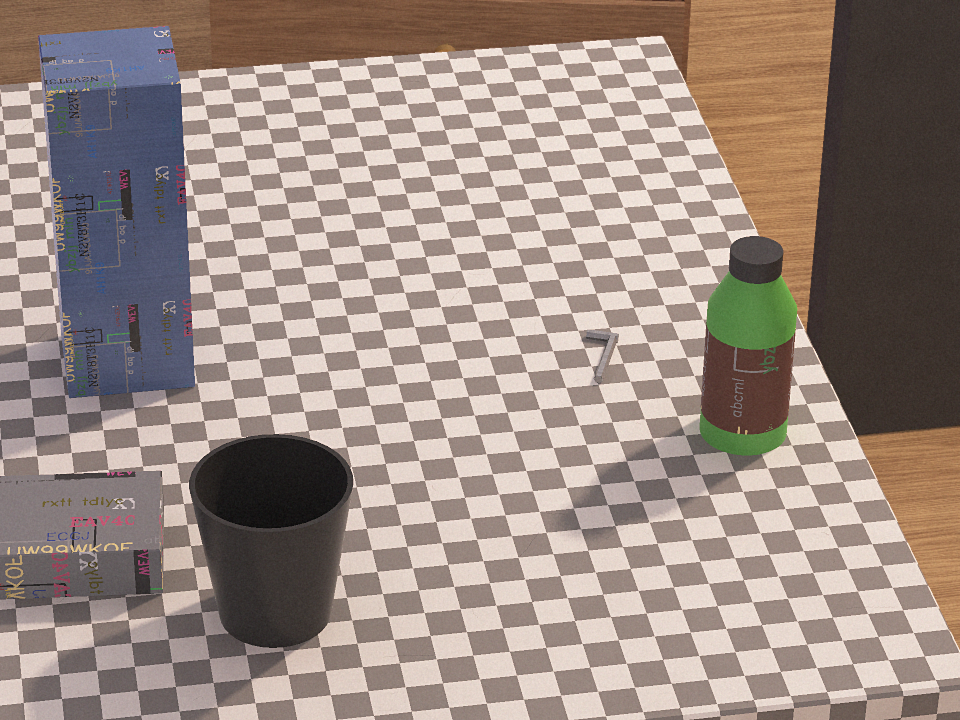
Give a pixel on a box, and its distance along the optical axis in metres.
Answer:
(118, 209), 1.728 metres

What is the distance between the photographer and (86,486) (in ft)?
5.49

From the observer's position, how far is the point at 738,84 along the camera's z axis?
4.02 metres

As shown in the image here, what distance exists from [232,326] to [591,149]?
0.32 meters

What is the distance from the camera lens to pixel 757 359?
5.639ft

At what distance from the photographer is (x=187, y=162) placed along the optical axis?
2.02 m

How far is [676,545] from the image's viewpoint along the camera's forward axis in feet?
5.53

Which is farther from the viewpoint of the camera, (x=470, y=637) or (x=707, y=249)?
(x=707, y=249)

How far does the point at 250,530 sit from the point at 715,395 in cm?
32.5

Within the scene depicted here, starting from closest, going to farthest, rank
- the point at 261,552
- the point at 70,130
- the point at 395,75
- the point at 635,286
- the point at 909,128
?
1. the point at 261,552
2. the point at 70,130
3. the point at 635,286
4. the point at 395,75
5. the point at 909,128

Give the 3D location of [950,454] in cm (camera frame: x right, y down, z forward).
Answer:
(51.7, 10.4, 333.8)

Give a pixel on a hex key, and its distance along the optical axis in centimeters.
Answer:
[607,351], 183.4 centimeters

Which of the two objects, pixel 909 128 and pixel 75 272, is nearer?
pixel 75 272

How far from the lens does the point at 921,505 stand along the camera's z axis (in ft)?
10.69

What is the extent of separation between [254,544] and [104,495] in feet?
0.47

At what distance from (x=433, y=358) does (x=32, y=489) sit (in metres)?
0.28

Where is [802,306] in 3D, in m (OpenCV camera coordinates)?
(0.380, -0.063, 3.580)

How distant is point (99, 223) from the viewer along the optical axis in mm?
1731

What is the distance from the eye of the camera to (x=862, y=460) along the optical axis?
5.754 ft
